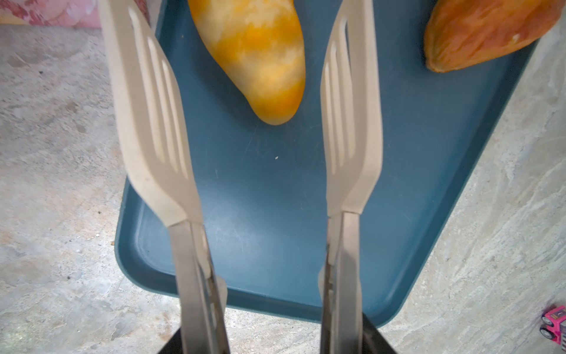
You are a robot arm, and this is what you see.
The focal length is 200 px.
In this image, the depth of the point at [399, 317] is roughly 9.1 inches.
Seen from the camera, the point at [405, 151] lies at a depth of 6.9 inches.
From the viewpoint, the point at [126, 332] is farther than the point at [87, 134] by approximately 1.5 inches.
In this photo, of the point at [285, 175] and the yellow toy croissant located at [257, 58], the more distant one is the point at [285, 175].
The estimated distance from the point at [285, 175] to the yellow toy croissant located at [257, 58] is 3.1 inches.
